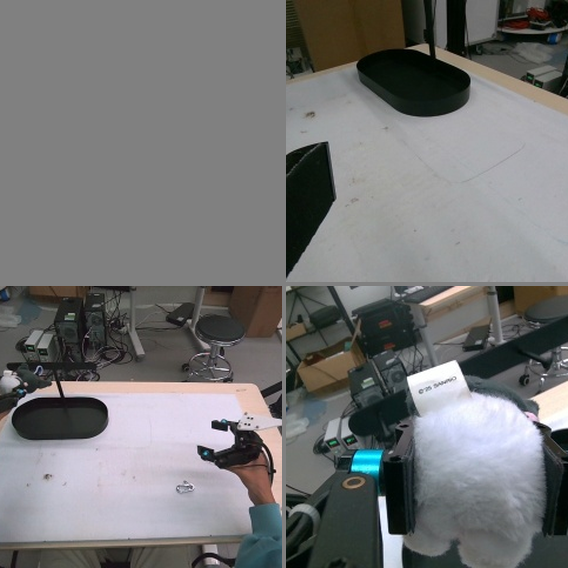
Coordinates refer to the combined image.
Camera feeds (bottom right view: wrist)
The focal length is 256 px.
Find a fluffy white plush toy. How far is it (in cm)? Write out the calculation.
Pixel: (478, 462)
Opposite edges: (415, 475), (545, 486)
Size in pixels = √((545 − 415)² + (486 − 475)²) = 130 px
Actual size ≈ 4.1 cm
Distance from the camera = focal length × actual size ÷ size in pixels = 256 × 4.1 ÷ 130 = 8.1 cm
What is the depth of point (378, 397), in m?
1.413
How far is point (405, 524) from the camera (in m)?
0.077
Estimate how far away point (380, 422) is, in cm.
20.5
